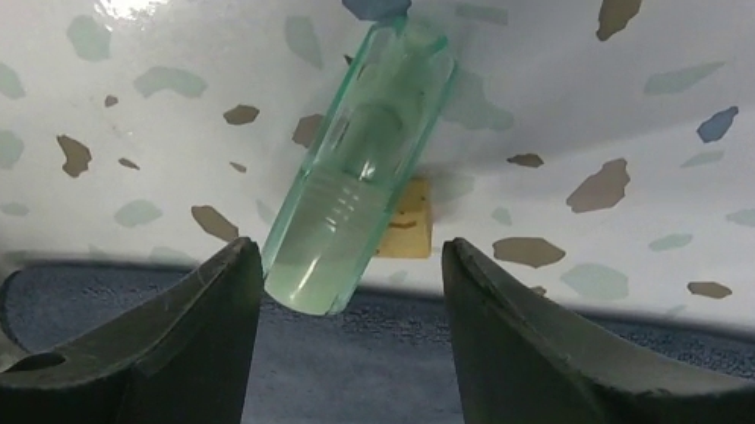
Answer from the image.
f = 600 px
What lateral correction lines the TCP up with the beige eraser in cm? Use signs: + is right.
+1.5

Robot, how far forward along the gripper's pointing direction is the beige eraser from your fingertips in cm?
0.9

